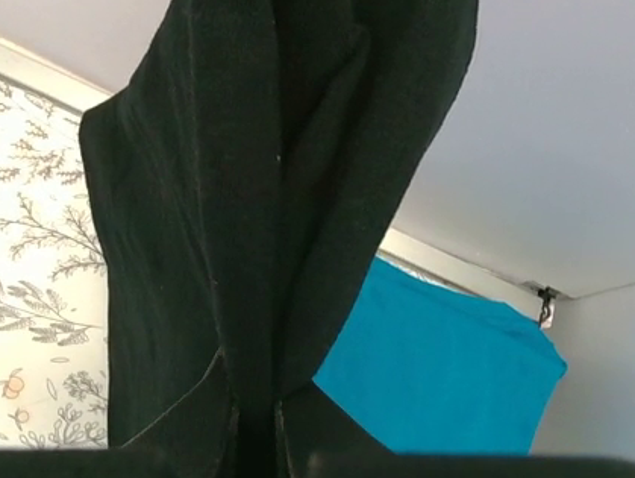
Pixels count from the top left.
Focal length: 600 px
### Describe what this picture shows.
A large piece of black cloth hangs in front of the camera, with a blue cloth to its right, a pale fabric with a plant pattern to its left, and light plain surfaces behind them.

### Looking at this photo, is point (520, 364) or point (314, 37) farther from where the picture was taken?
Point (520, 364).

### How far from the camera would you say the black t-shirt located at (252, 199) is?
10 cm.

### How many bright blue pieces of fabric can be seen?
There is one bright blue piece of fabric.

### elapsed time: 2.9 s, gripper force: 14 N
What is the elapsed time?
2.9 s

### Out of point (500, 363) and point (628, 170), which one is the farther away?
Point (500, 363).

